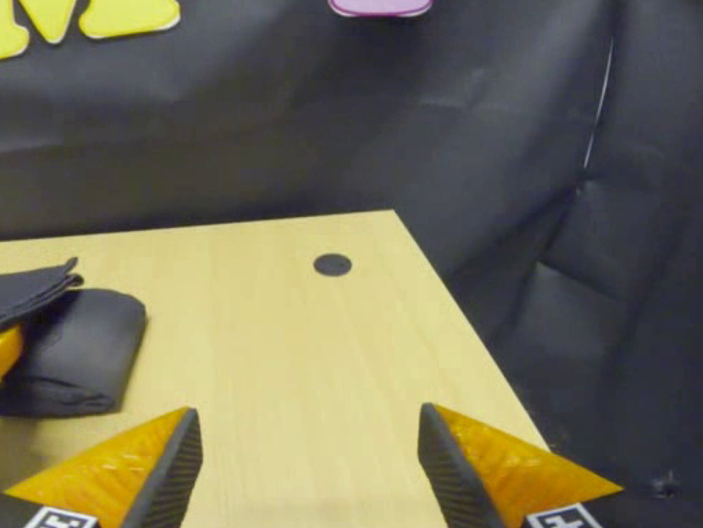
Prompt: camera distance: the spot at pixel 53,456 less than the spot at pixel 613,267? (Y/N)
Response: Y

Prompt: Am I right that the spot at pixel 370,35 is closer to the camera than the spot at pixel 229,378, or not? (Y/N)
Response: N

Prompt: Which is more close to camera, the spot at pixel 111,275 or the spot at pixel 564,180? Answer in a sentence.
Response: In the depth comparison of the spot at pixel 111,275 and the spot at pixel 564,180, the closer one is the spot at pixel 111,275.

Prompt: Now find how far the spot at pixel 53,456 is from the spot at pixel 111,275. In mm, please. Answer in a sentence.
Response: The spot at pixel 111,275 and the spot at pixel 53,456 sit about 319 mm from each other.

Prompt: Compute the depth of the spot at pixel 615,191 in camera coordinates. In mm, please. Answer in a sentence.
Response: The range from the camera to the spot at pixel 615,191 is 762 mm.

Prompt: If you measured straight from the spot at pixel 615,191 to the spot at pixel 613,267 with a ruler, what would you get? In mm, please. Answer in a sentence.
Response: The spot at pixel 615,191 and the spot at pixel 613,267 are 176 mm apart.

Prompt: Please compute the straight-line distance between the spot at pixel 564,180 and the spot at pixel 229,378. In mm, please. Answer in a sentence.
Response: Measured point to point, the spot at pixel 564,180 and the spot at pixel 229,378 are 741 mm apart.

